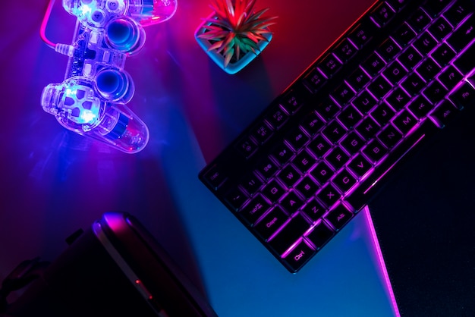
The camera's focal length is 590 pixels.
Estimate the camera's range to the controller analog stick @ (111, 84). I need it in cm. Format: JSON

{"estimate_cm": 49.2}

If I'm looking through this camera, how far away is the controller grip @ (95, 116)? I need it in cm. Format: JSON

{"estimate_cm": 50.1}

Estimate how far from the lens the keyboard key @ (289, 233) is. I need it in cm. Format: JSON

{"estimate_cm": 50.3}

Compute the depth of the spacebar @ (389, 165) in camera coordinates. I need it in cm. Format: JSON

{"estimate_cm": 50.9}

